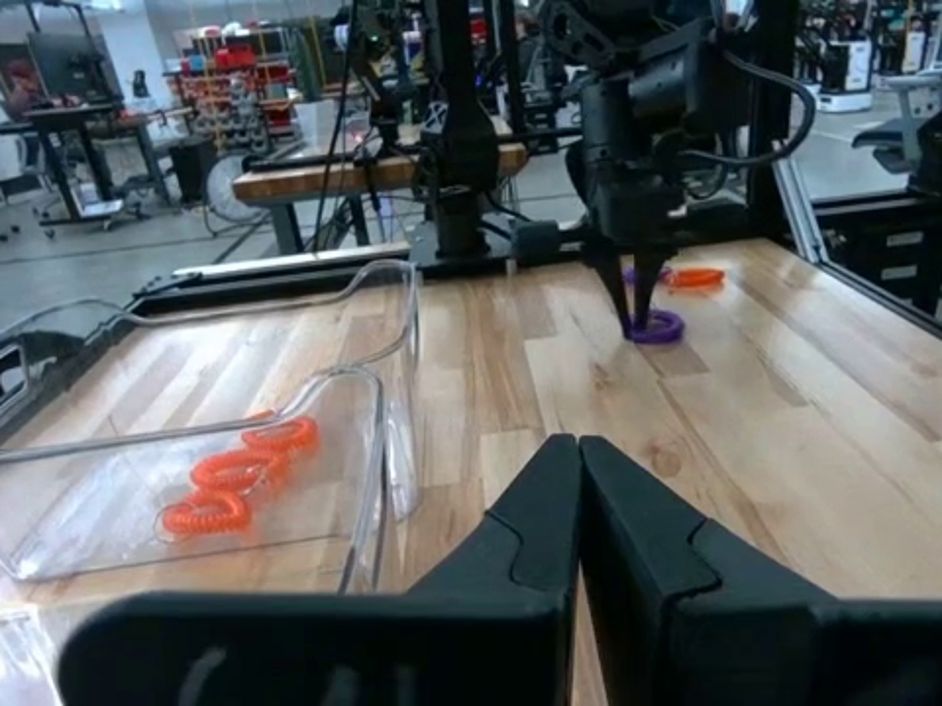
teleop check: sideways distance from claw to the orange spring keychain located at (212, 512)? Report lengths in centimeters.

19.7 cm left

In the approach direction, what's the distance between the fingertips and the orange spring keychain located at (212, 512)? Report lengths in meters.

0.220 m

